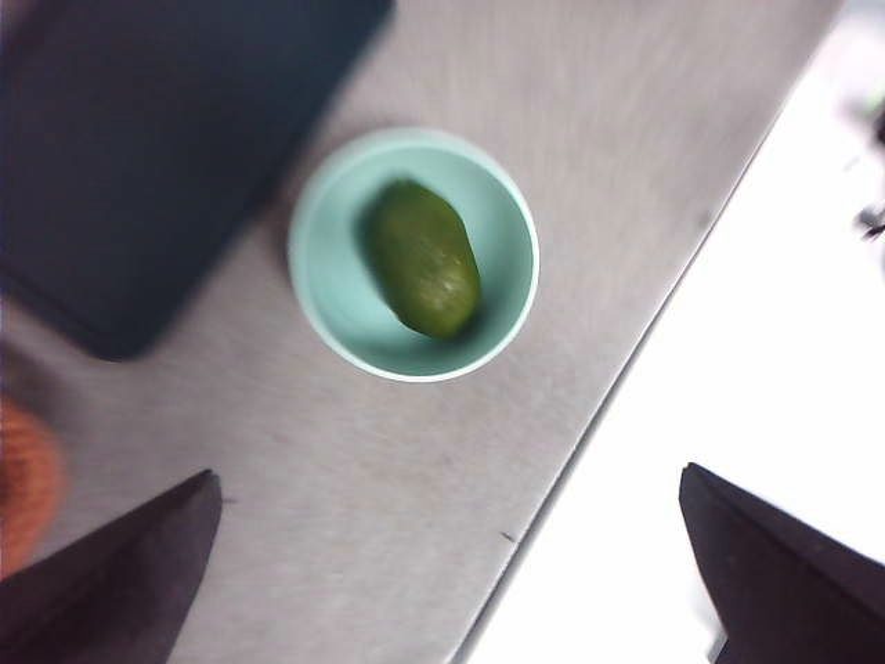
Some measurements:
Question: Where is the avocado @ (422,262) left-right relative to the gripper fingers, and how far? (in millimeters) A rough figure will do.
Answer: left 16

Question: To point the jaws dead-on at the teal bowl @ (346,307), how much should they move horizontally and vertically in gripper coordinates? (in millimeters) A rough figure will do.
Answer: left 59 and down 36

